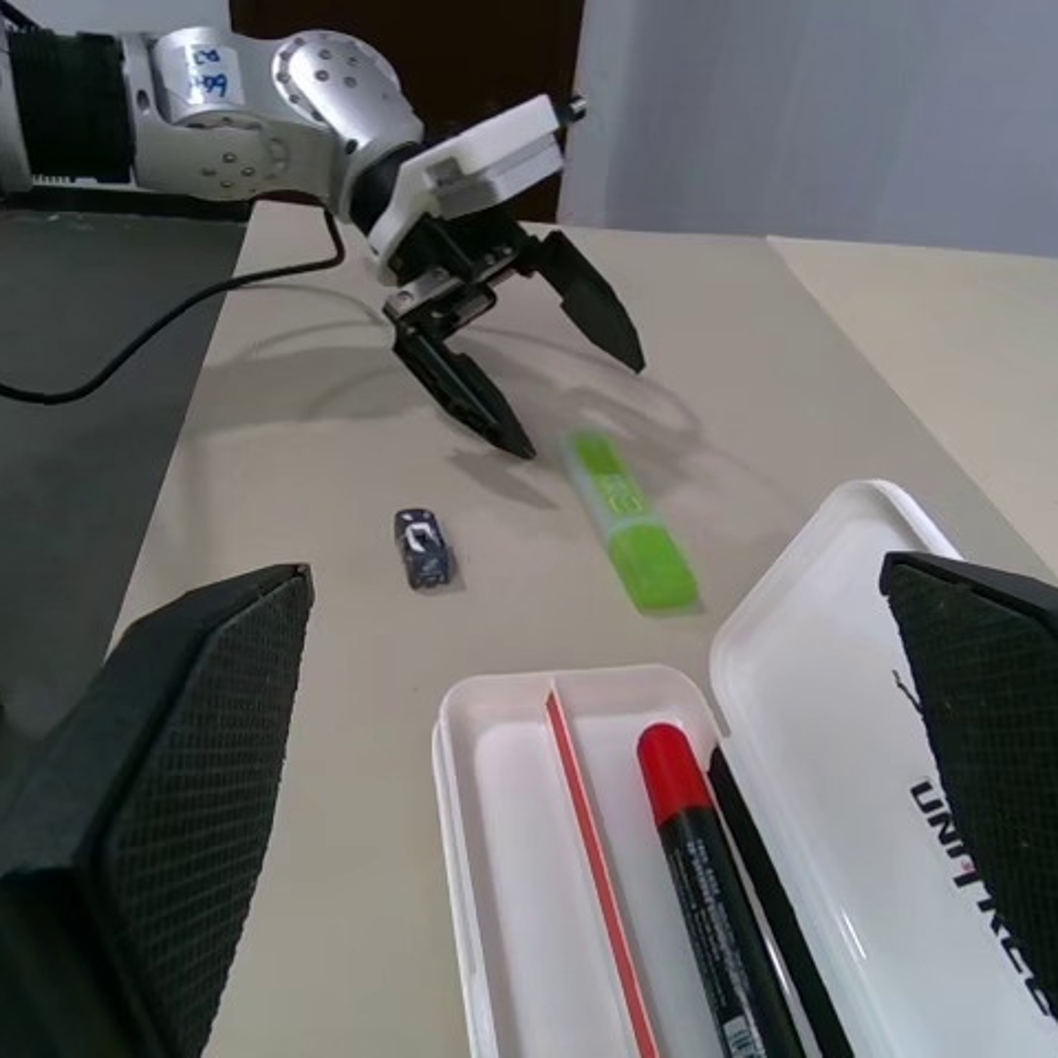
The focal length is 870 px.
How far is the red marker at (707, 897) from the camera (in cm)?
23.1
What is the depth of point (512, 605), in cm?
33.6
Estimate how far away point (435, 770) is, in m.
0.27
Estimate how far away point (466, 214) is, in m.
0.34
